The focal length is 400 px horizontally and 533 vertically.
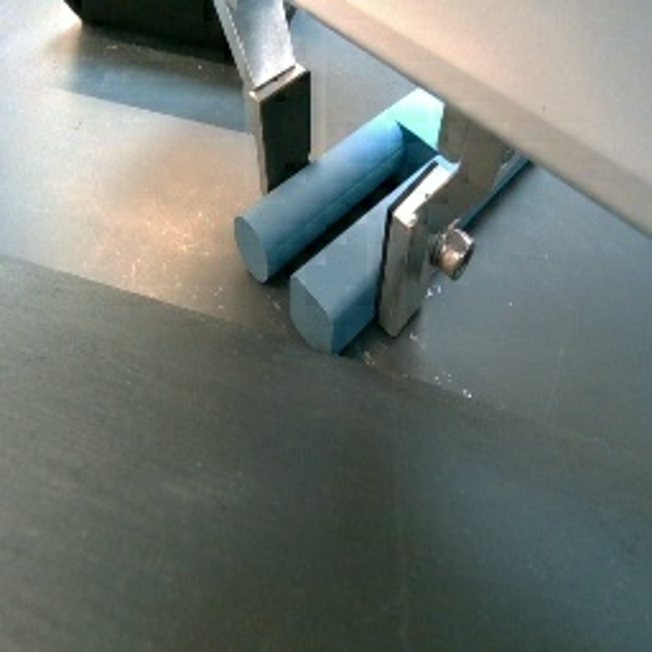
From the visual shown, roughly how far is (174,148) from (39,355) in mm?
128

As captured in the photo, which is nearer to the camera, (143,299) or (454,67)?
(454,67)

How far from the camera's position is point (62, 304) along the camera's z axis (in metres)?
0.105

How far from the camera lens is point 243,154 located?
0.183 m

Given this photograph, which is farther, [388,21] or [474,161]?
[474,161]

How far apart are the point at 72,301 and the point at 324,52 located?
182 millimetres

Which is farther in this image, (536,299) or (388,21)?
(536,299)

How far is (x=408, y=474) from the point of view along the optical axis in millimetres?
65

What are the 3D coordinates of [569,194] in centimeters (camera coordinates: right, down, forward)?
(11.3, -4.5, 17.8)

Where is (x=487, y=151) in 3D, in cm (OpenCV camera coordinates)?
(4.2, -3.2, 9.7)

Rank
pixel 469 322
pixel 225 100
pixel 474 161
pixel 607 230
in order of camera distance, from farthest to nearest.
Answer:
pixel 225 100 > pixel 607 230 > pixel 469 322 > pixel 474 161

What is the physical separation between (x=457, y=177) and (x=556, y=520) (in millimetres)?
67

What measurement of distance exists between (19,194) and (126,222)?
0.161 ft

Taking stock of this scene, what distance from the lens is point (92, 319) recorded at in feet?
0.326

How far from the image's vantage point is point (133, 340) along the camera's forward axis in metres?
0.092

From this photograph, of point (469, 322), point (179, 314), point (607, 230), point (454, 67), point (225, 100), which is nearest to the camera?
point (454, 67)

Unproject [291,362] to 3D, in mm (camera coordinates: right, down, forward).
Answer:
(-7, 7, 102)

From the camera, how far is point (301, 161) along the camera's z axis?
0.509 feet

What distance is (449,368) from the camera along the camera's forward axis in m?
0.133

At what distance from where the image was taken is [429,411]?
0.298 feet

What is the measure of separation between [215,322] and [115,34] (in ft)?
0.615

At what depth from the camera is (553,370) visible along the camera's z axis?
0.134m
